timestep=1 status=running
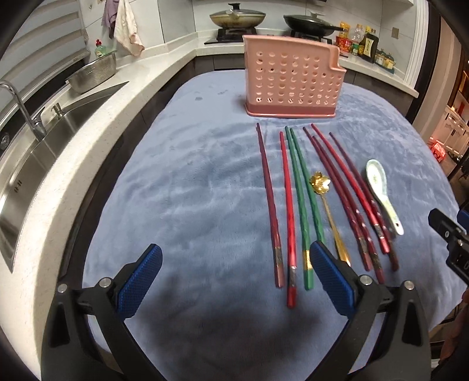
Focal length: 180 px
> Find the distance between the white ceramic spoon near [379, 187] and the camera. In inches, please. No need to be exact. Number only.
8
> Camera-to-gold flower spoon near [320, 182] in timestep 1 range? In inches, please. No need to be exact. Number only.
8
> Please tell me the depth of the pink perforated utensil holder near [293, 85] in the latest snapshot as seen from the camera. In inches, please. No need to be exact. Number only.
10
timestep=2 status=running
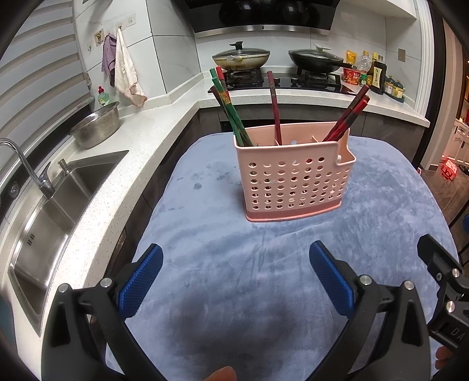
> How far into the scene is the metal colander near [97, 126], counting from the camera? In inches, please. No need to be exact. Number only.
21
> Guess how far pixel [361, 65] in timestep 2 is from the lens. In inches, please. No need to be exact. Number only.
32
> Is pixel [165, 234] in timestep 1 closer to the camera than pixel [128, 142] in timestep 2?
Yes.
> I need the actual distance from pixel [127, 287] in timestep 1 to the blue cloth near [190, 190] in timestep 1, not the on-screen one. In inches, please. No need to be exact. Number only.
6
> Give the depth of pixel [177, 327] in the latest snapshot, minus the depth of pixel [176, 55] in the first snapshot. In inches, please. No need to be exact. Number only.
-15
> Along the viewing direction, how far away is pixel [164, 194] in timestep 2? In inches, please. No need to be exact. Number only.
16
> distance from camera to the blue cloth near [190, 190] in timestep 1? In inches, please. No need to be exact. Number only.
8
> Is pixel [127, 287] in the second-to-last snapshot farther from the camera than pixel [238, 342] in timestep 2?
No.
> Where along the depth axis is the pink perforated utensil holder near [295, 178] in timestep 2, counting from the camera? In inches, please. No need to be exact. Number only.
10
